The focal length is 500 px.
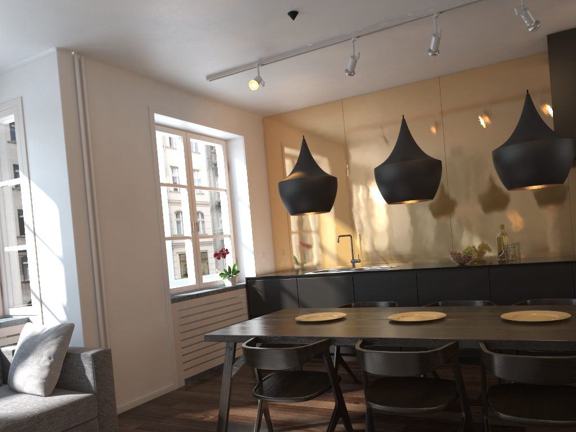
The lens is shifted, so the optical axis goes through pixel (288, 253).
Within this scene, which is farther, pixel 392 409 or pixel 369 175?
pixel 369 175

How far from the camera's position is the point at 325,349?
9.00 ft

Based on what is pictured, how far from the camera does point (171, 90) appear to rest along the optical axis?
4703mm

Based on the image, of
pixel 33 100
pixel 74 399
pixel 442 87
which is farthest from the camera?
pixel 442 87

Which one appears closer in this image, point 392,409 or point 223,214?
point 392,409

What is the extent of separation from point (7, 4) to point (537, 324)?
3.55 metres

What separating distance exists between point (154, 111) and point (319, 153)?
2036mm

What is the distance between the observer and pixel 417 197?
2952 mm

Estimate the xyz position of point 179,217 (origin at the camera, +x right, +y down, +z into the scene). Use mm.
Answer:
(-10821, -3579, 49454)

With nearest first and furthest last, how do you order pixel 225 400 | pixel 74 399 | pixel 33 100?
pixel 74 399, pixel 225 400, pixel 33 100

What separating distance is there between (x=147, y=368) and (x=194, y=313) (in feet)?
2.44

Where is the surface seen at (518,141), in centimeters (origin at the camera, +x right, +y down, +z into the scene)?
(122, -59, 263)

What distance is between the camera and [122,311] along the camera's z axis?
13.2ft

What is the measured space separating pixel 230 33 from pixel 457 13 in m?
1.66

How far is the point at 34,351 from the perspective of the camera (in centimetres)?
310

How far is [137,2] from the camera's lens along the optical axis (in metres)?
3.09

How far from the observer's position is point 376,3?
337 centimetres

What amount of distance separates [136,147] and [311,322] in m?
2.21

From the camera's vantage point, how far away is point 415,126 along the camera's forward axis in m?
5.22

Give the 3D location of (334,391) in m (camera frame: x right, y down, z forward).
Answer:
(0.26, 0.78, 2.79)

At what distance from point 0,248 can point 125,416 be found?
1.73m

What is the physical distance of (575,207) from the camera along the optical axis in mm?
4562

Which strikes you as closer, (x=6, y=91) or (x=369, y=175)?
(x=6, y=91)
